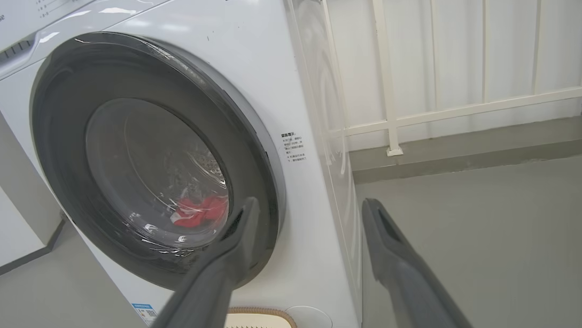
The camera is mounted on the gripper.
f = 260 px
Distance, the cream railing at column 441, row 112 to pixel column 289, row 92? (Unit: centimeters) 103.6 centimetres
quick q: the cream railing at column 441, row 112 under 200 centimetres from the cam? yes
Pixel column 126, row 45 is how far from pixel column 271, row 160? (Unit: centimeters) 23.0 centimetres
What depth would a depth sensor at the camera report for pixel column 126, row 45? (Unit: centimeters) 34.2 centimetres
